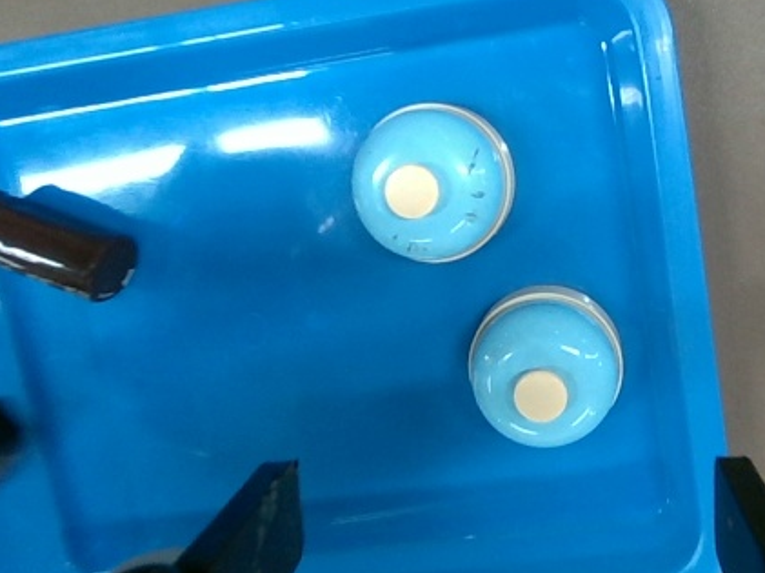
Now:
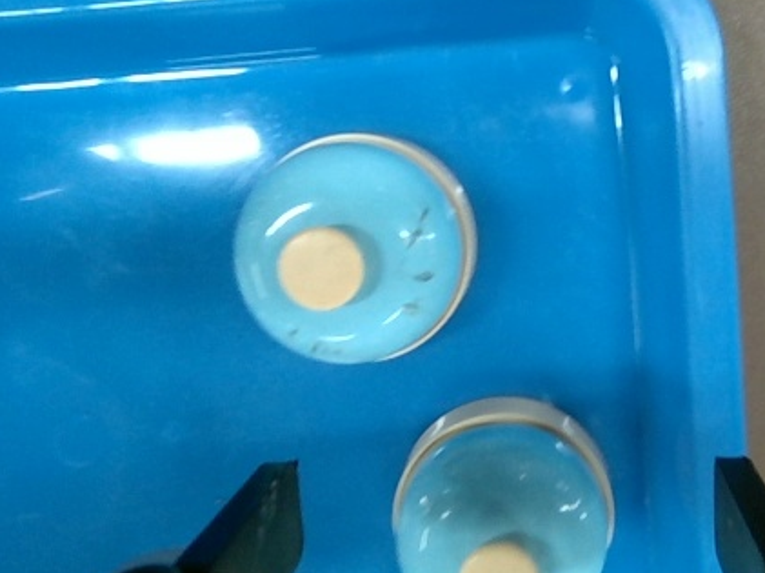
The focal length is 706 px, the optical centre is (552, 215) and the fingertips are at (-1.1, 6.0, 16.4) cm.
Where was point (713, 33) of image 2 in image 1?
[665, 17]
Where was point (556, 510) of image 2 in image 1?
[581, 356]
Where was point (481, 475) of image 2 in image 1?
[526, 331]
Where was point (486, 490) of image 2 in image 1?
[530, 341]
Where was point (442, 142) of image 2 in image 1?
[486, 106]
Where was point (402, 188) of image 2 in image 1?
[460, 137]
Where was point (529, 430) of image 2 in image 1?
[560, 304]
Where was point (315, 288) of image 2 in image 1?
[407, 205]
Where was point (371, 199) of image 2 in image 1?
[440, 145]
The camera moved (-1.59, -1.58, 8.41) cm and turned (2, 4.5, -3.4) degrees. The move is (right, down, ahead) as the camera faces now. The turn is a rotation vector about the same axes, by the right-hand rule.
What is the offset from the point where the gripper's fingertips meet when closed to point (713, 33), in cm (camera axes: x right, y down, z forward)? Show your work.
Match in image 1: (665, 17)
Lens distortion: small
With the camera's turn undone = (665, 17) rotated by (-2, -4.5, 3.4) degrees = (619, 50)
Disparity in x = 619 - 713 = -94 px
Pixels from centre = 619 - 552 = 67 px
Depth = (focal length · move right - pixels from centre · move ahead) / disparity = (706 · (-1.59) - 67 · 8.41) / (-94) = (-1122.54 - 563.47) / (-94) = -1686.01 / (-94) = 17.9 cm
Right of the camera = (x - centre x) · depth / focal length = (713 - 552) · 17.9 / 706 = 4.1 cm
Down from the camera = (y - centre y) · depth / focal length = (33 - 215) · 17.9 / 706 = -4.6 cm
Offset = (right, down, depth) - fingertips = (4.1, -4.6, 17.9) - (-1.1, 6.0, 16.4) = (5.2, -10.6, 1.5) cm
Between the fingers? no
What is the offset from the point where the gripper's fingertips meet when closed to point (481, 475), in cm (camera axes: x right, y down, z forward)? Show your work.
Match in image 1: (526, 331)
Lens distortion: small
With the camera's turn undone = (526, 331) rotated by (-2, -4.5, 3.4) degrees = (462, 354)
Disparity in y = 354 - 475 = -121 px
Pixels from centre = 354 - 215 = 139 px
Depth = (focal length · move down - pixels from centre · move ahead) / disparity = (706 · (-1.58) - 139 · 8.41) / (-121) = (-1115.48 - 1168.99) / (-121) = -2284.47 / (-121) = 18.9 cm
Right of the camera = (x - centre x) · depth / focal length = (481 - 552) · 18.9 / 706 = -1.9 cm
Down from the camera = (y - centre y) · depth / focal length = (475 - 215) · 18.9 / 706 = 7.0 cm
Offset = (right, down, depth) - fingertips = (-1.9, 7.0, 18.9) - (-1.1, 6.0, 16.4) = (-0.8, 1.0, 2.5) cm
Between the fingers? no
